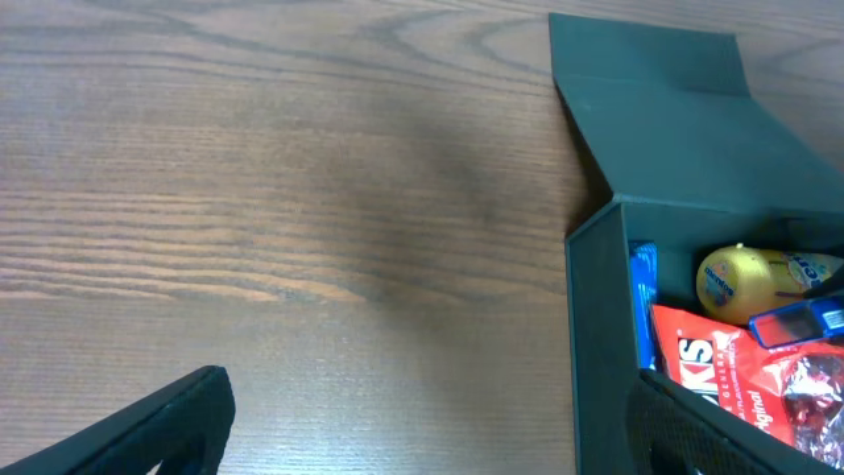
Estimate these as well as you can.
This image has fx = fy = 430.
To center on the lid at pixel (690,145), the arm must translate right.
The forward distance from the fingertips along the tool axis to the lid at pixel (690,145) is 26 cm.
